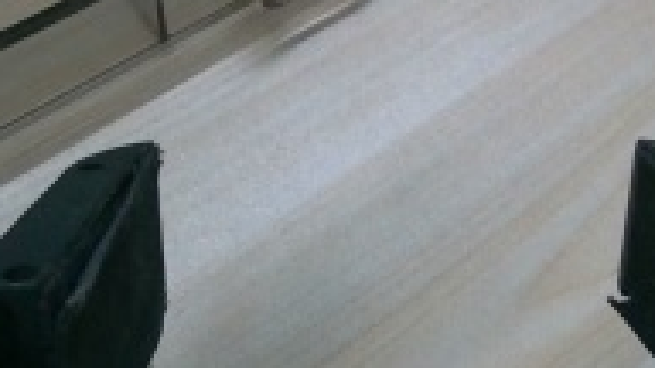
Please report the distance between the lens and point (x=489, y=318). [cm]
Depth: 14.8 centimeters.
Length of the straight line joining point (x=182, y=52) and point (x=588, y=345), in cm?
Straight line: 10.4 centimeters.
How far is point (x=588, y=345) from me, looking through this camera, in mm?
The camera is 148 millimeters from point (x=588, y=345).
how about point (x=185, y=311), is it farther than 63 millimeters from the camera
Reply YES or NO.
YES
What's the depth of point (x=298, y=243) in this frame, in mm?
Depth: 149 millimeters.
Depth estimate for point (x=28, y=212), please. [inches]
Somewhere near 3.0 inches.
